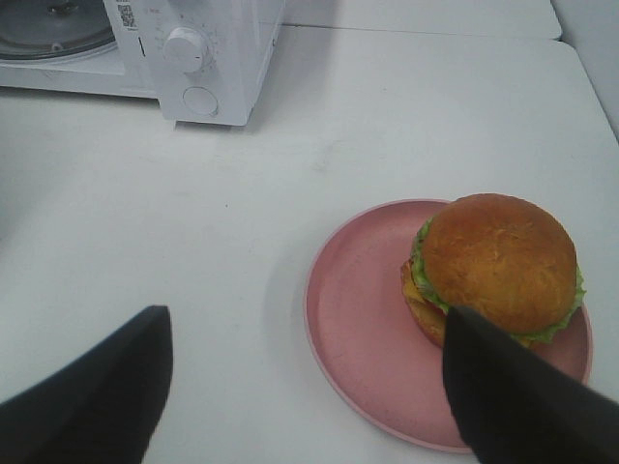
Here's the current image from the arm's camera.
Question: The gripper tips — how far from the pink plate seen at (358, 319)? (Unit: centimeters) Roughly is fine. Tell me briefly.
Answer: 27 centimeters in a straight line.

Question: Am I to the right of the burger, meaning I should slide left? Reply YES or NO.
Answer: NO

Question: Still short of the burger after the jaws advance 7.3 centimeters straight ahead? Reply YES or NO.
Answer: YES

